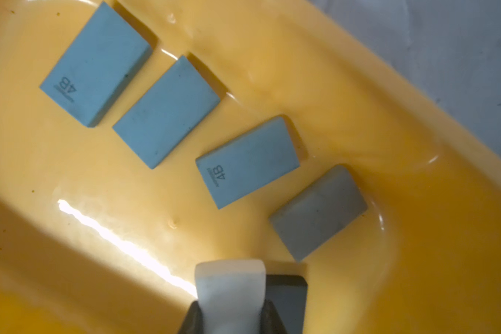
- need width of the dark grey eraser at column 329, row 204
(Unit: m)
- 0.026 m
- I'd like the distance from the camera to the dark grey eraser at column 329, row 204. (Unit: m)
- 0.120 m
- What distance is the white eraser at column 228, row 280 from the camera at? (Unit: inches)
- 3.3 in
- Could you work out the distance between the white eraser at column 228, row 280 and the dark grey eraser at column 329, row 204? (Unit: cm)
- 6.3 cm
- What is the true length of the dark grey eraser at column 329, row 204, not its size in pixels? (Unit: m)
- 0.044 m
